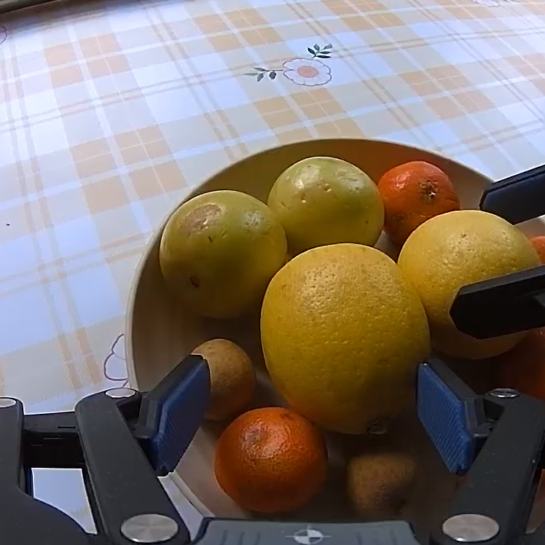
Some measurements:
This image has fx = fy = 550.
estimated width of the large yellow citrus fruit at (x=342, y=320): 5.1 centimetres.
